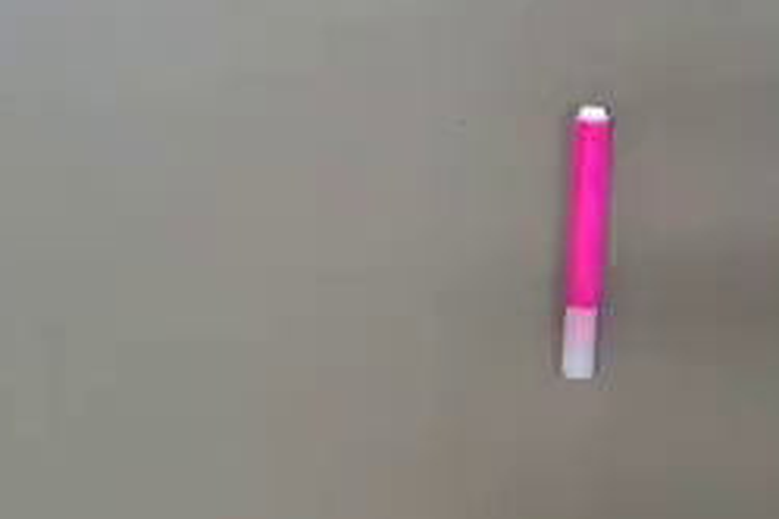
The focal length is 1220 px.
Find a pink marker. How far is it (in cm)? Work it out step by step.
Location: (589, 245)
Edges: (580, 377), (593, 108)
Span in pixels = √((593 − 580)² + (377 − 108)²) = 269 px
True span ≈ 13.2 cm
Depth = focal length × true span / span in pixels = 1220 × 13.2 / 269 = 59.9 cm
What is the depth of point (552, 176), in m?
0.585
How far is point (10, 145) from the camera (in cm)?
58.3
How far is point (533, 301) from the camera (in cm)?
59.8
